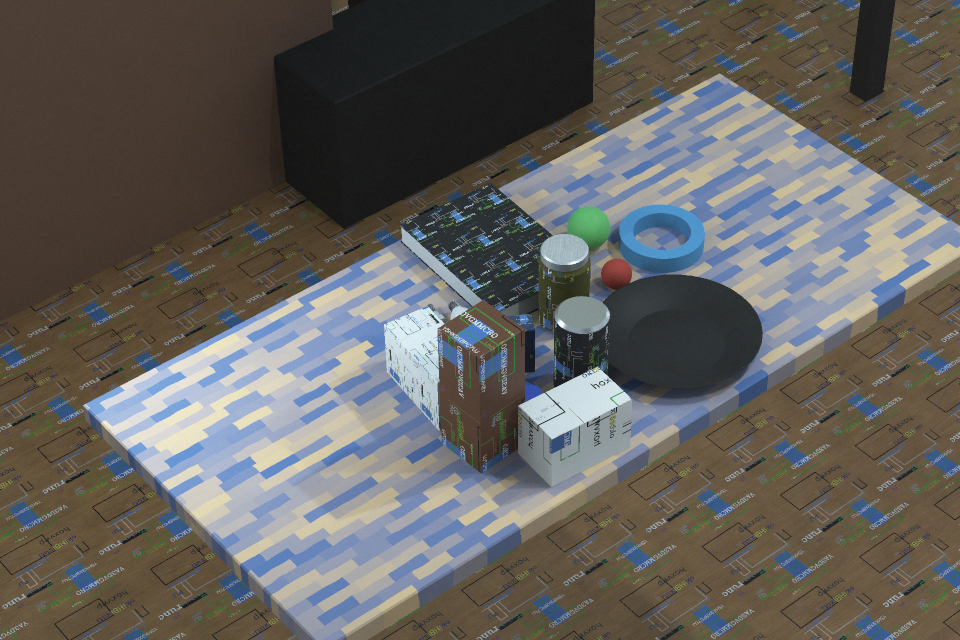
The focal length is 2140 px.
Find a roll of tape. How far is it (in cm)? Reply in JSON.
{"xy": [656, 256], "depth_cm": 277.1}
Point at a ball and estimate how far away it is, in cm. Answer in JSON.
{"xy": [616, 273], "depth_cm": 273.3}
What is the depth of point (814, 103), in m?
4.628
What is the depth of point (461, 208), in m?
2.843
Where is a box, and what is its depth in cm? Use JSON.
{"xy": [481, 384], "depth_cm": 242.4}
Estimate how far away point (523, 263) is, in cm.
275.7
